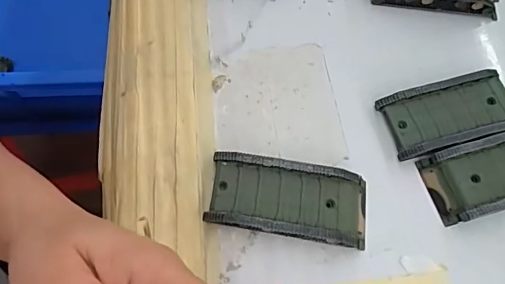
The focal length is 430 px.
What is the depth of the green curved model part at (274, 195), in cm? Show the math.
Edges: (212, 185), (365, 211)
Physical size: about 9.6 cm
Size in the image = sqrt((365 - 212)^2 + (211 - 185)^2) = 155 px
Distance = focal length * physical size / size in the image = 430 * 9.6 / 155 = 26.6 cm
